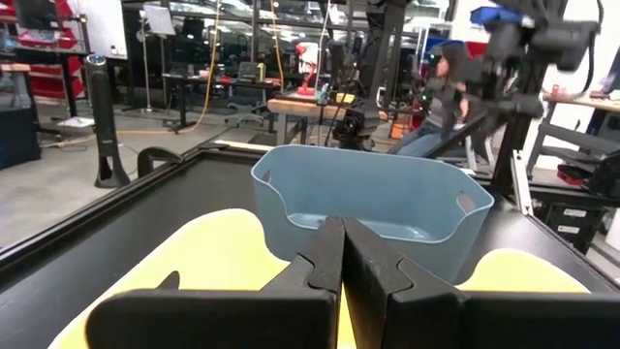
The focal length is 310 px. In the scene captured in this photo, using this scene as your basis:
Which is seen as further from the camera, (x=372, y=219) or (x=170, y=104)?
(x=170, y=104)

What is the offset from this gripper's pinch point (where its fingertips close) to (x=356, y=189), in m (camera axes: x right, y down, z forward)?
(0.066, 0.001, 0.442)

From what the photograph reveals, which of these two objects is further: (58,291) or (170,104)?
(170,104)

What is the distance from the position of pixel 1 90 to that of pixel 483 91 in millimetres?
4238

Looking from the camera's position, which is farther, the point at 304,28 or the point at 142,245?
the point at 304,28

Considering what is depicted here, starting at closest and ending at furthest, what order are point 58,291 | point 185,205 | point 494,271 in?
point 494,271, point 58,291, point 185,205

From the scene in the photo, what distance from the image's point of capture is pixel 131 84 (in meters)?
4.262

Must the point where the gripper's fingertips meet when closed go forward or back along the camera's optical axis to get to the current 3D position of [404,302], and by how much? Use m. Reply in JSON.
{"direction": "back", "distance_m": 0.057}

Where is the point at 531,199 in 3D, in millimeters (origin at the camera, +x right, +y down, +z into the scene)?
(558, 54, 793)

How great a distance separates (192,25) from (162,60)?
24.03 inches

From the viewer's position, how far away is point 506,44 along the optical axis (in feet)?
1.596

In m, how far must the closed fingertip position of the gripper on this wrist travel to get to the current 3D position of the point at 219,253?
0.185

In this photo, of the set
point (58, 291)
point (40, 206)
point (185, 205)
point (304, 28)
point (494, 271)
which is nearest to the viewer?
point (494, 271)

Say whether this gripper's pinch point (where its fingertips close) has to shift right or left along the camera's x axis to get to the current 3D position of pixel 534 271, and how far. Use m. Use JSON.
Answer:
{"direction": "right", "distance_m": 0.152}

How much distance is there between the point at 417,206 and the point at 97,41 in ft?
15.840

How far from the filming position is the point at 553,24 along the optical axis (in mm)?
462

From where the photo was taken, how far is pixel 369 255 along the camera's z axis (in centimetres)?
7.5

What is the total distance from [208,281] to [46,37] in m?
4.697

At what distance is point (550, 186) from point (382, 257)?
3.154 ft

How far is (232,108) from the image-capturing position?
4497mm

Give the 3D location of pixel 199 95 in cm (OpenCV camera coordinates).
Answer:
(-164.4, -119.5, 451.9)

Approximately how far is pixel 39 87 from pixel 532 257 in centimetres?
550.8

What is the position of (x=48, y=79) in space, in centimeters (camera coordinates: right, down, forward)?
(-343.6, -127.8, 403.7)

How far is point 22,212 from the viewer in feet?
7.030

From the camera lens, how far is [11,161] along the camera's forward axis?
113.83 inches

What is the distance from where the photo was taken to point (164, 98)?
436.5cm

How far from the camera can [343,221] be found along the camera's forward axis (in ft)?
0.322
